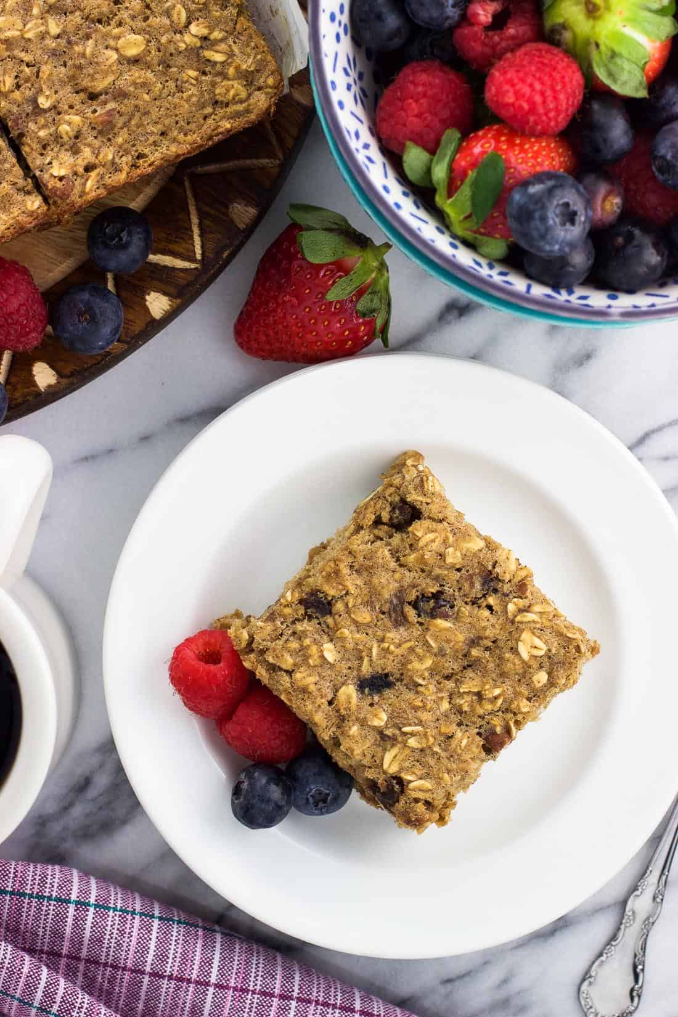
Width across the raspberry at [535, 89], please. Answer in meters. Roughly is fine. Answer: 0.02 m
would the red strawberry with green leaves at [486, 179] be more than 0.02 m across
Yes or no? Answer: Yes
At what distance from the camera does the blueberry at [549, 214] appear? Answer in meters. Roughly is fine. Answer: 0.31 m
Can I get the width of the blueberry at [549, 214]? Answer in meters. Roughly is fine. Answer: 0.02 m
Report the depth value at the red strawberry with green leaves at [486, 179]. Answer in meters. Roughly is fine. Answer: 0.32 m
